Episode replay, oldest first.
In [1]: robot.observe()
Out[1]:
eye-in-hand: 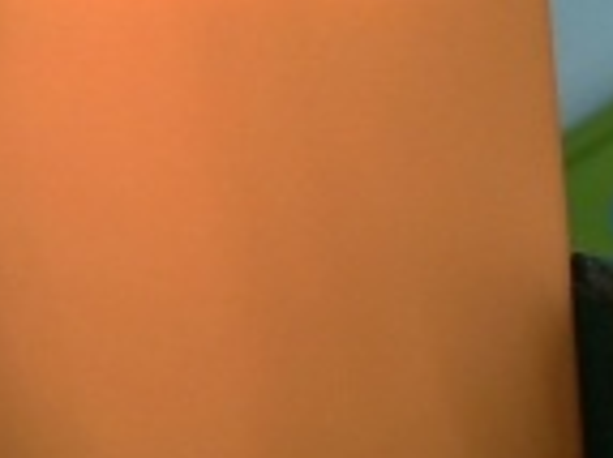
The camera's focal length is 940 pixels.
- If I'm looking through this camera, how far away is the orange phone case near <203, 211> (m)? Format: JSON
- {"result_m": 0.082}
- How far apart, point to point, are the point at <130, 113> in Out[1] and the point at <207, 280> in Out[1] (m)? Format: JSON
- {"result_m": 0.017}
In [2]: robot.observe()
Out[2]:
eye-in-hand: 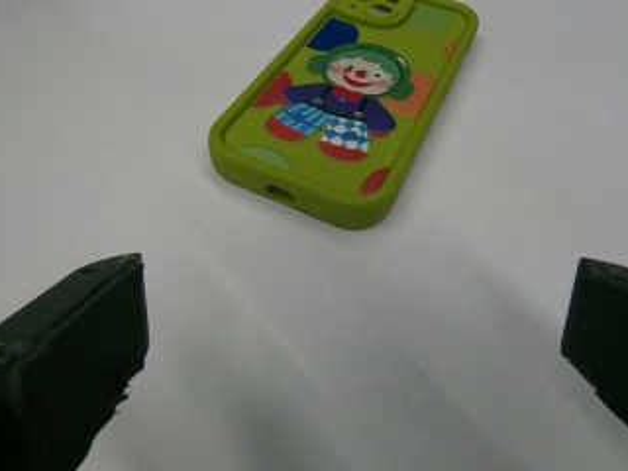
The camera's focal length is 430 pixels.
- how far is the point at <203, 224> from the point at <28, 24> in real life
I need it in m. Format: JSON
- {"result_m": 0.173}
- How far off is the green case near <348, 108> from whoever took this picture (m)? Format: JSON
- {"result_m": 0.175}
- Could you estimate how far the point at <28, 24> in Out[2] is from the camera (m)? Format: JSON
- {"result_m": 0.227}
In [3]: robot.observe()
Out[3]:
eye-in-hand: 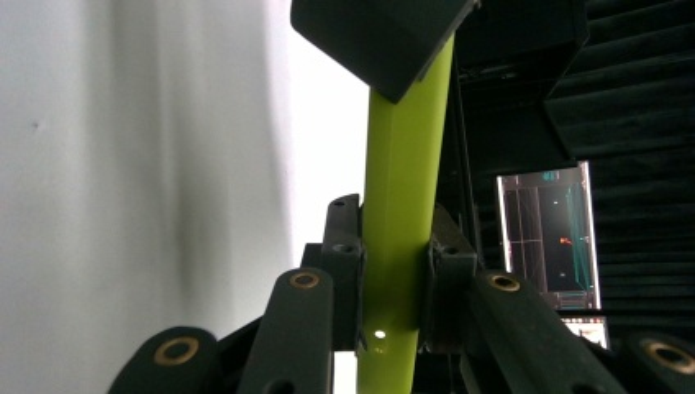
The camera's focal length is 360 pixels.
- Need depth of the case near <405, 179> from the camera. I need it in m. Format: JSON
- {"result_m": 0.077}
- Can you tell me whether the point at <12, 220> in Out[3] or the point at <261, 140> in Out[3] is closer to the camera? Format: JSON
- {"result": "point at <12, 220> in Out[3]"}
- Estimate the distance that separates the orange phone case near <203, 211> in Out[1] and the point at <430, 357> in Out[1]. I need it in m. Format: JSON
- {"result_m": 0.023}
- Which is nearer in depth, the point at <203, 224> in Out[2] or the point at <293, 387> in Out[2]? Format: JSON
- {"result": "point at <293, 387> in Out[2]"}
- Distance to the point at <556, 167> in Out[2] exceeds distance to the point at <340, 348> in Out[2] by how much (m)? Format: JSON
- {"result_m": 0.043}
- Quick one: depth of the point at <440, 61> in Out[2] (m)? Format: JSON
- {"result_m": 0.195}
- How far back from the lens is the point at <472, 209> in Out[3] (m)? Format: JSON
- {"result_m": 1.024}
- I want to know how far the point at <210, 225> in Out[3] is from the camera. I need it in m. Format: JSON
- {"result_m": 0.146}
